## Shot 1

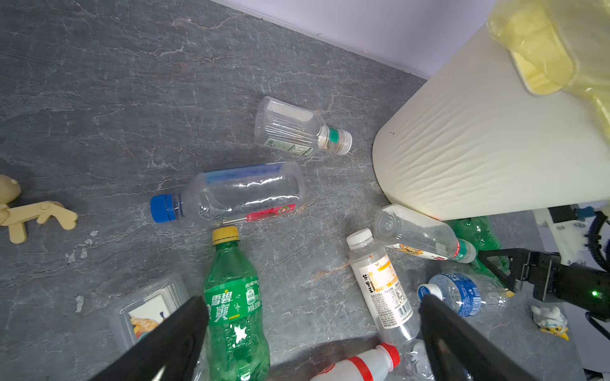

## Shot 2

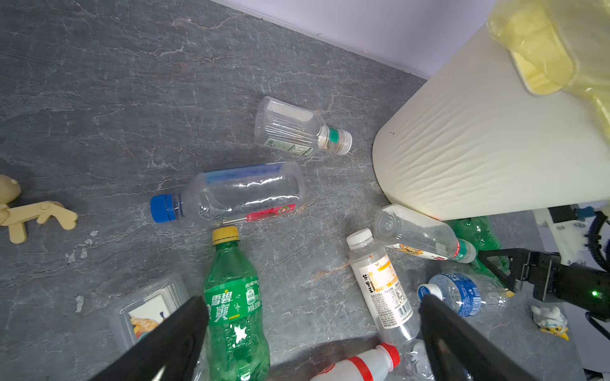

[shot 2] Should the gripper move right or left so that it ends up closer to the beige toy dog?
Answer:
Left.
